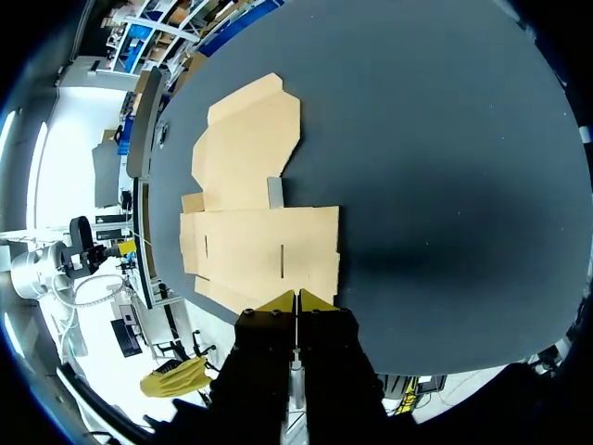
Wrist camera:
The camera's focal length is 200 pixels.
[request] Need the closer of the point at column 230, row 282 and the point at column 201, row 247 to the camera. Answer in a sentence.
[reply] I'd say the point at column 230, row 282.
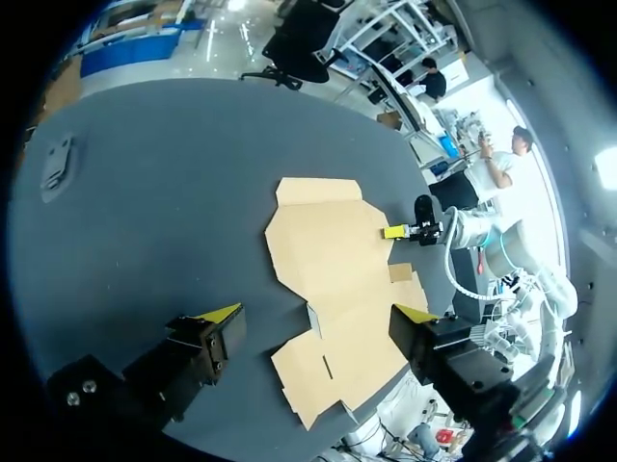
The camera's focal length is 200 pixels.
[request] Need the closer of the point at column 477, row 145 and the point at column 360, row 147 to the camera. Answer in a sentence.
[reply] I'd say the point at column 360, row 147.
